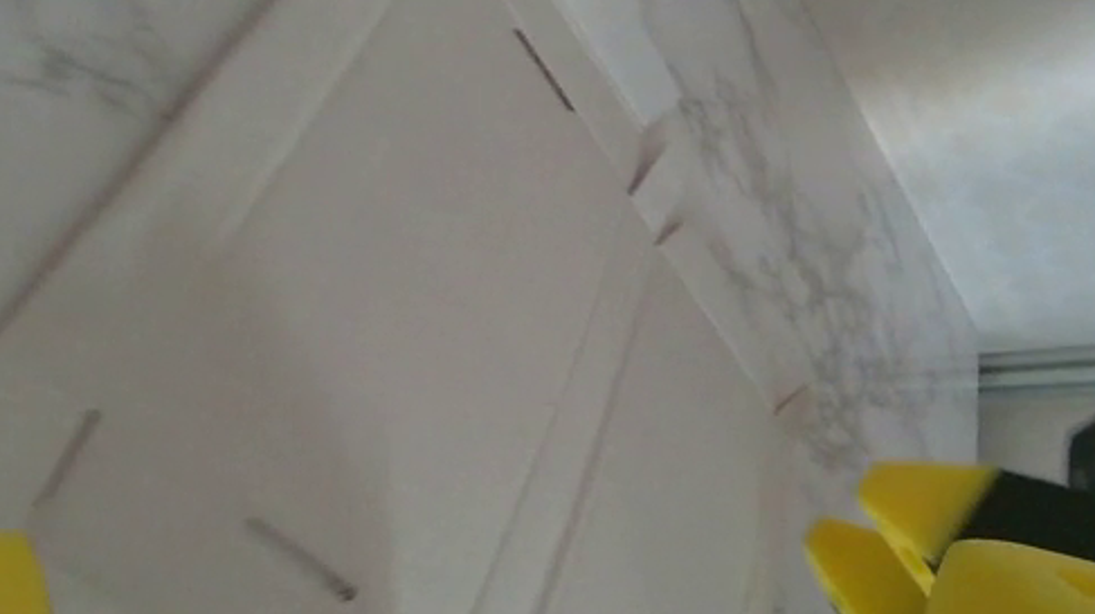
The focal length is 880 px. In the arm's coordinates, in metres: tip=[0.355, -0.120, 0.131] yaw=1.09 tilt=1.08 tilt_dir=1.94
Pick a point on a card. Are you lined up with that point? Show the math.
Card: at (412, 358)
Spot straight below the gripper: (12, 535)
Gap right in the picture ~ 0.107 m
Gap up in the picture ~ 0.049 m
Picture right, in the arm's axes = (cos(yaw), sin(yaw)) = (cos(1.09), sin(1.09)) = (0.462, 0.887)
Picture up, in the arm's axes = (-sin(yaw), cos(yaw)) = (-0.887, 0.462)
Move = gap right * picture right + gap up * picture up = 0.107 * (0.462, 0.887) + 0.049 * (-0.887, 0.462) = (0.006, 0.118) m
Target = tip + move = (0.355, -0.120) + (0.006, 0.118) = (0.361, -0.002) m
Length of the move = sqrt(0.006**2 + 0.118**2) = 0.118 m
Lined up (within 0.02 m)? 0.118 >= 0.02, so no
